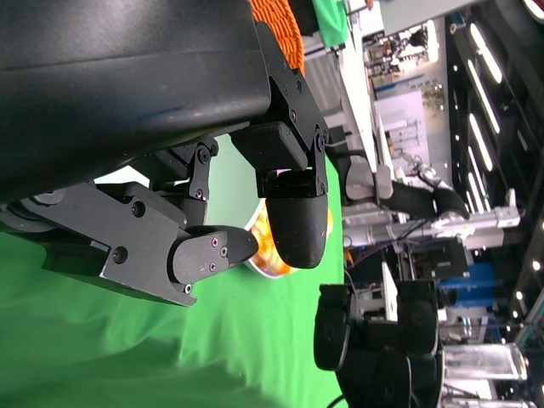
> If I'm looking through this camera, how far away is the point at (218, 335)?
1.1 ft
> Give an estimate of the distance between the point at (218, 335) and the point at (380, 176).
6.0 ft
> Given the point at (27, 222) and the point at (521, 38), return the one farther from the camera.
the point at (521, 38)
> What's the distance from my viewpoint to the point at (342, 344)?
0.8 ft
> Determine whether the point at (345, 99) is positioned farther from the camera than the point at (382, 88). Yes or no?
no
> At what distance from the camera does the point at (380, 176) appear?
6.6 ft
